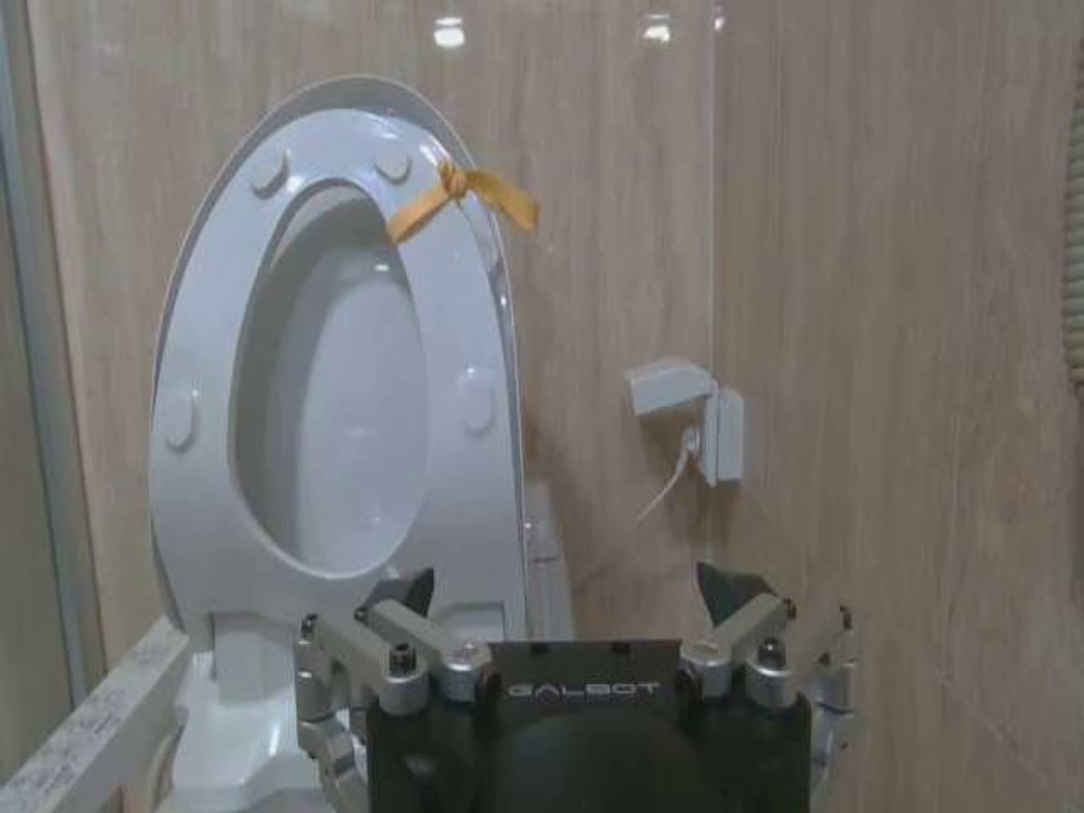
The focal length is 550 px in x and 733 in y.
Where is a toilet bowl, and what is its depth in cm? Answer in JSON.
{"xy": [336, 453], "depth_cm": 61.6}
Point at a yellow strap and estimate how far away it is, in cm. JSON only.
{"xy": [498, 193], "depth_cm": 55.2}
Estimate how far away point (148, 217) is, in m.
0.877
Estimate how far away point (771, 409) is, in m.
0.667
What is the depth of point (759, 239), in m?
0.692
